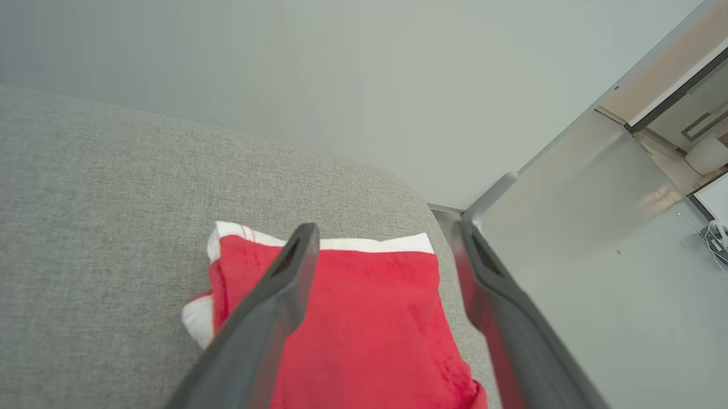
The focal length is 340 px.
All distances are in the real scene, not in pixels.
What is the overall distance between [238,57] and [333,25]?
0.146 m

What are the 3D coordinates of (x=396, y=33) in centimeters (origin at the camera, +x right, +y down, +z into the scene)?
(5.0, -25.6, 49.8)

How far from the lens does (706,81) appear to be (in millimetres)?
2879

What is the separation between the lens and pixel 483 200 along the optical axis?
849 millimetres

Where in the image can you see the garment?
(359,329)

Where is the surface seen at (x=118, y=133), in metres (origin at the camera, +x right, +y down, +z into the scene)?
(-0.159, -0.046, 0.217)

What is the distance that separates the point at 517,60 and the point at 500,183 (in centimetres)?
33.0

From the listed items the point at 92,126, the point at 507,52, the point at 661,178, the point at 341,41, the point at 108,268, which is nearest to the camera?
the point at 108,268

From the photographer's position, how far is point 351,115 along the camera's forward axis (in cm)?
59.9

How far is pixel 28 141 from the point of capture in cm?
18.4

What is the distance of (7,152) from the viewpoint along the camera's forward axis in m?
0.174

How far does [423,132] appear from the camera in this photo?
0.662 metres

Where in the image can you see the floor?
(651, 342)

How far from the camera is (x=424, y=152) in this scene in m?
0.706

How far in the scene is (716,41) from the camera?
265.7 cm

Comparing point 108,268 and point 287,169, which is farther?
point 287,169

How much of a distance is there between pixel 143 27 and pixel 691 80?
426.9 cm

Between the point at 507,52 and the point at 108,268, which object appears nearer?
the point at 108,268
